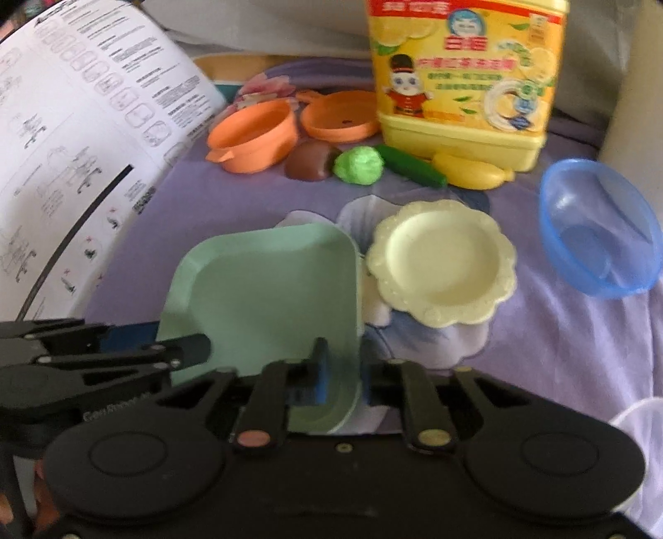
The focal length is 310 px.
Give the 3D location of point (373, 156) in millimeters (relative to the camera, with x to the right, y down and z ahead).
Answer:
(25, -94, 232)

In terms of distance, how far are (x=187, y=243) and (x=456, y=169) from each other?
23.8 centimetres

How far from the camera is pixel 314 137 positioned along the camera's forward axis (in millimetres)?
290

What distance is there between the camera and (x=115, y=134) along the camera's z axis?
11.92 inches

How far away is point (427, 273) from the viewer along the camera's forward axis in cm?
19.3

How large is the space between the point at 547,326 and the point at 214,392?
18.2 cm

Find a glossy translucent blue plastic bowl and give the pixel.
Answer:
(601, 232)

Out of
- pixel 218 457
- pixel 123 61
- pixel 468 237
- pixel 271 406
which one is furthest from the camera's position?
pixel 123 61

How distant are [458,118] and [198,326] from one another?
0.245 m

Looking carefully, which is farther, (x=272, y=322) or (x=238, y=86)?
(x=238, y=86)

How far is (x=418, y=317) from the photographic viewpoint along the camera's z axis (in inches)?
6.90

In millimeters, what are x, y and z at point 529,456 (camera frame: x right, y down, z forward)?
(36, 35, 44)

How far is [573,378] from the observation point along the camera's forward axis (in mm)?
137

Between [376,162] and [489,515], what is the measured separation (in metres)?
0.237

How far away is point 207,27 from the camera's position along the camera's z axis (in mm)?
303

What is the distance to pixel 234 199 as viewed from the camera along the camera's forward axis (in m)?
0.270

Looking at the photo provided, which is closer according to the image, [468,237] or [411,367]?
[411,367]

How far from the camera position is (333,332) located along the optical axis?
0.166 meters
